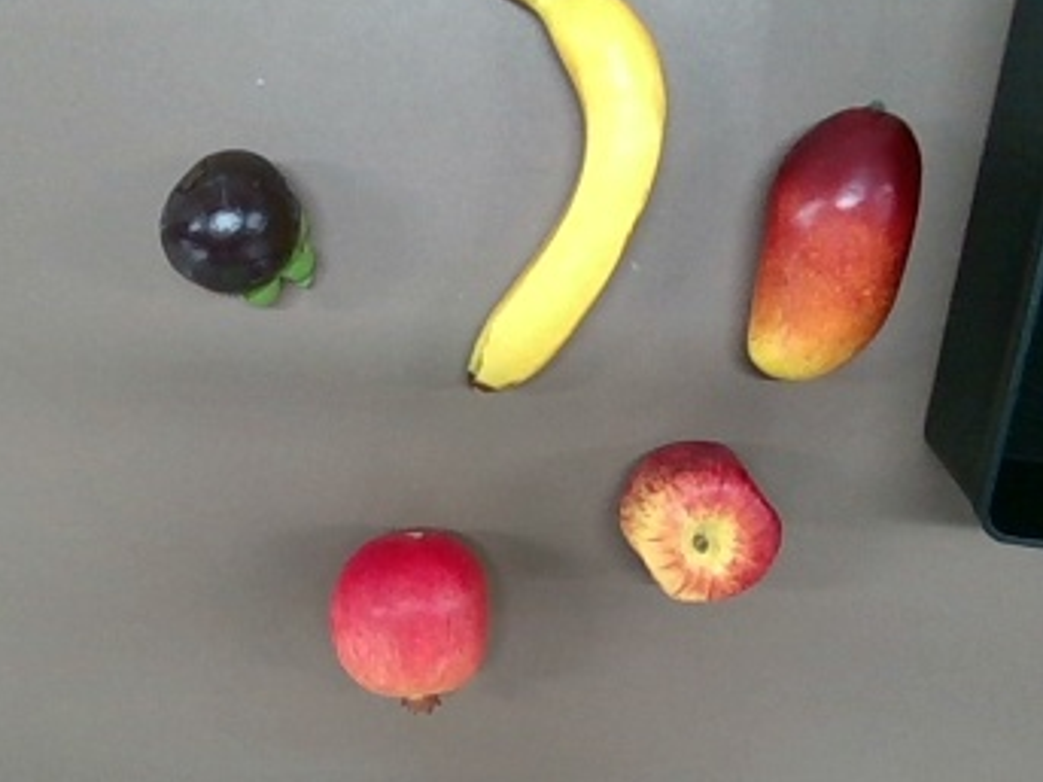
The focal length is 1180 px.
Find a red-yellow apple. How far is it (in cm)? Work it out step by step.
Location: (700, 527)
Endpoints: (651, 454), (746, 589)
Apparent span = sqrt((746 - 651)**2 + (589 - 454)**2) = 165 px
Actual span ~ 7.3 cm
Distance = focal length * actual span / apparent span = 1180 * 7.3 / 165 = 52.2 cm
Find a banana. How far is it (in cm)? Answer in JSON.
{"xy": [606, 50], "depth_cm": 49.4}
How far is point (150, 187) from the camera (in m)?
0.55
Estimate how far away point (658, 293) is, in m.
0.55
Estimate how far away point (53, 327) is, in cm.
56.5
